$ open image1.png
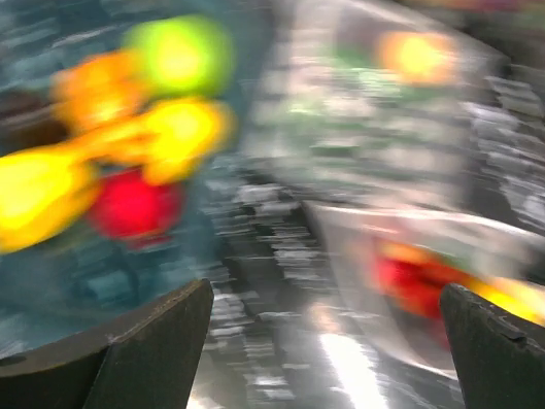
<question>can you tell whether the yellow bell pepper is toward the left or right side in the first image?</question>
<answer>left</answer>
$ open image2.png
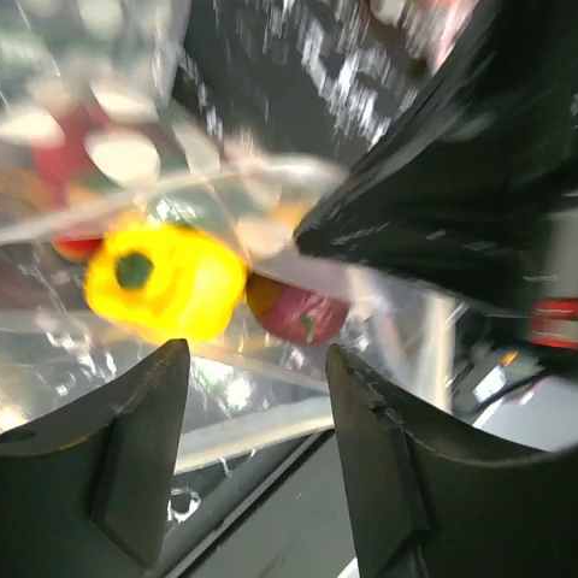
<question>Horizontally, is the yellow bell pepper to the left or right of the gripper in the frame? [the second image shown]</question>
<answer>left</answer>
